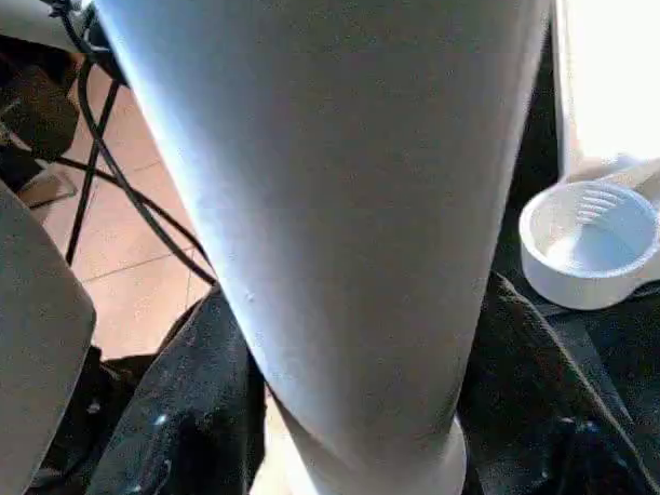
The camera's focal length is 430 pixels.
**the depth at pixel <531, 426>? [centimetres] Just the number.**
6.5

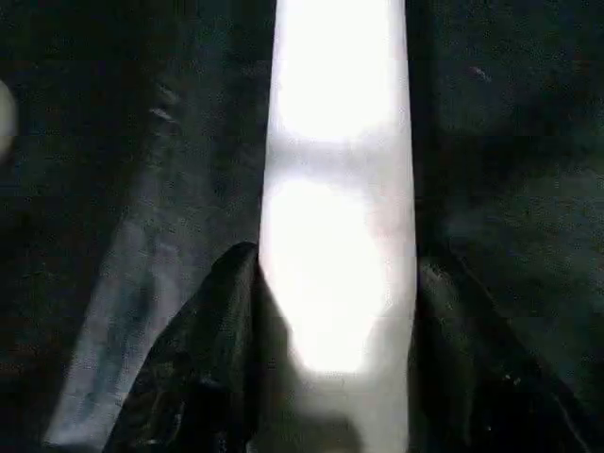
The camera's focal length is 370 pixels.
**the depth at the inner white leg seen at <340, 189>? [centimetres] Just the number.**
8.6

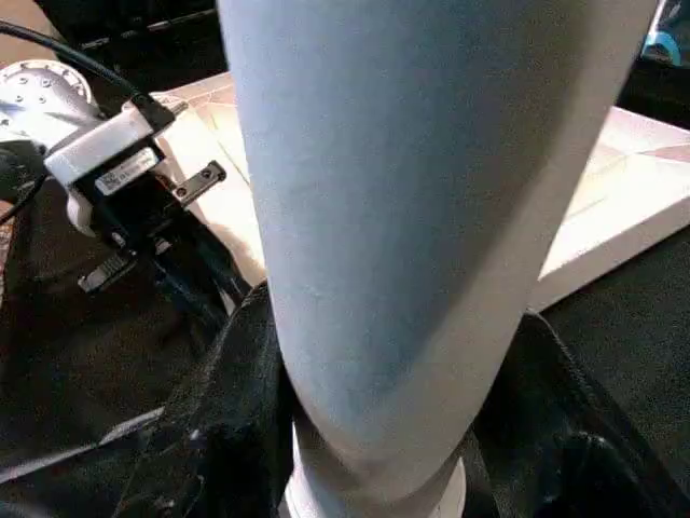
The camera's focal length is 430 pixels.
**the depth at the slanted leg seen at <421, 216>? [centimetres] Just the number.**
4.6

